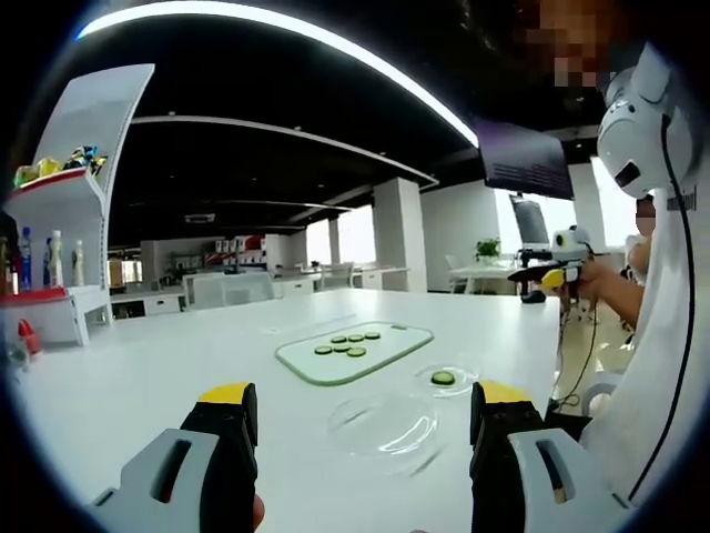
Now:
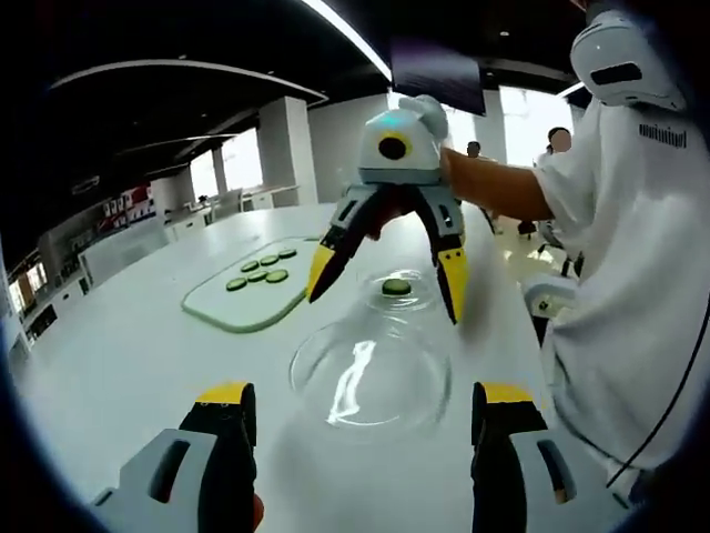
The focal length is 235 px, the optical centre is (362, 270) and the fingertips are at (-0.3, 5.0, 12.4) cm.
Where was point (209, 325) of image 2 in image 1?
[293, 374]
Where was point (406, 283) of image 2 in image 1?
[452, 376]
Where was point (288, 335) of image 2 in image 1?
[347, 395]
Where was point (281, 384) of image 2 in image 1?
[324, 423]
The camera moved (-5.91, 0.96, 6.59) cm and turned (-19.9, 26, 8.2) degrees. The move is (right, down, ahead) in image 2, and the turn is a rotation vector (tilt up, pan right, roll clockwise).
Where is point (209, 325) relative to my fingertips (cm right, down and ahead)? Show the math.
In image 1: (293, 374)
Lens distortion: too large to triangulate
Depth ≈ 22.4 cm
Right of the camera ≈ -17.6 cm
Down from the camera ≈ 6.4 cm
From the fingertips = (right, down, depth) - fingertips = (-17.6, 6.4, 22.4) - (-0.3, 5.0, 12.4) = (-17.3, 1.4, 10.0) cm
Between the fingers? no
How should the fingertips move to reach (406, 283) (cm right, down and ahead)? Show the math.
In image 1: (452, 376)
Lens distortion: too large to triangulate
Depth ≈ 26.0 cm
Right of the camera = (x - centre x) · depth / focal length = (406 - 362) · 26.0 / 235 = 4.9 cm
Down from the camera = (y - centre y) · depth / focal length = (283 - 270) · 26.0 / 235 = 1.4 cm
From the fingertips = (right, down, depth) - fingertips = (4.9, 1.4, 26.0) - (-0.3, 5.0, 12.4) = (5.2, -3.6, 13.6) cm
Between the fingers? no
